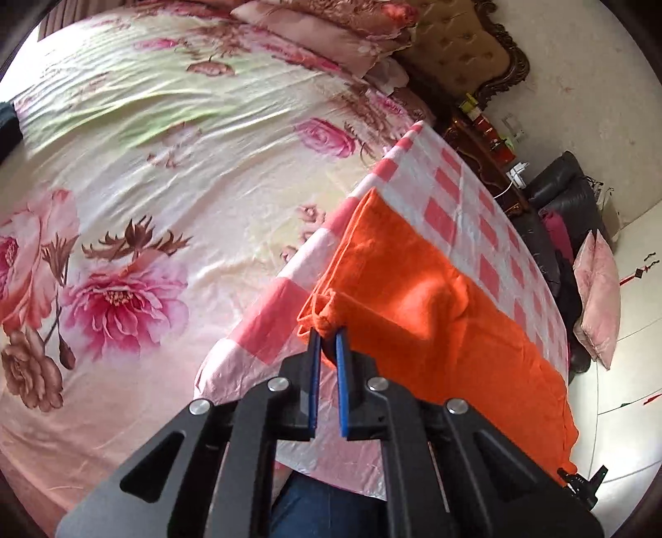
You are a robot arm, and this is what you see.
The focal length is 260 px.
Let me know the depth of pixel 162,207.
25.2 cm
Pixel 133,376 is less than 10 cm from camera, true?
nope
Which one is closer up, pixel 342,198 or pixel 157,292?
pixel 157,292
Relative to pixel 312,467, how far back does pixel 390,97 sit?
68.1 cm
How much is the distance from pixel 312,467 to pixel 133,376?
18.4 cm
